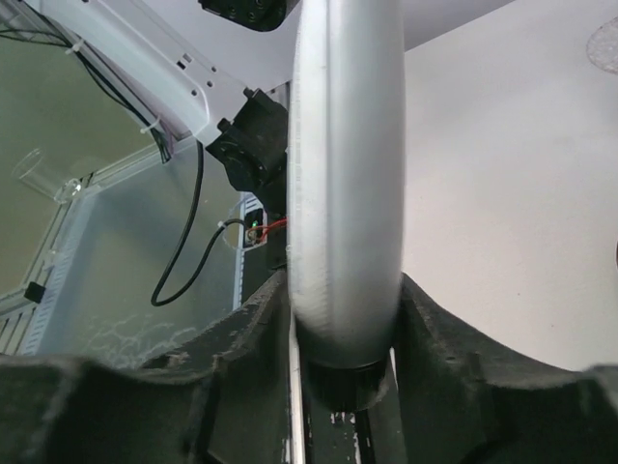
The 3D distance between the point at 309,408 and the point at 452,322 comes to 31.0 centimeters.
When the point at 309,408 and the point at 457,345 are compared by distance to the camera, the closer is the point at 457,345.
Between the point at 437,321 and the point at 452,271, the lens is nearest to the point at 437,321.
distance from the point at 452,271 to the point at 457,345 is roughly 32.1 centimeters
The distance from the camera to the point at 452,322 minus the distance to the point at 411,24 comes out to -58.4 centimeters.
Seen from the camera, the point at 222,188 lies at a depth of 65.1 centimeters.
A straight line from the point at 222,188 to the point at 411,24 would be 41.2 centimeters long.
